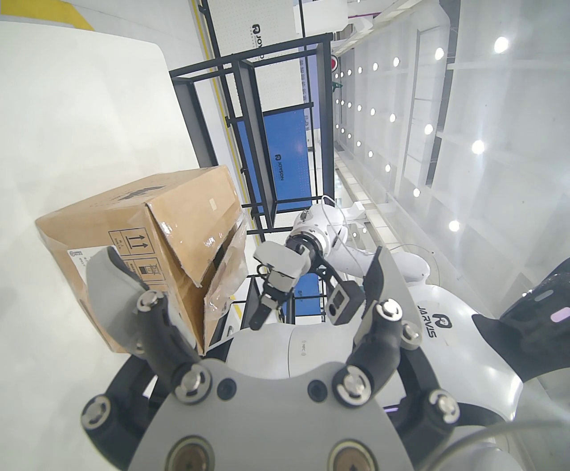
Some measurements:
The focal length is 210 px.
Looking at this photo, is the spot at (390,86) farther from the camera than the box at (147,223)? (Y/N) Y
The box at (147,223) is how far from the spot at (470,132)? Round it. About 5.32 m
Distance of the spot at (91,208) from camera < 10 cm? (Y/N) N
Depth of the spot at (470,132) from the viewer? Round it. About 3.56 m
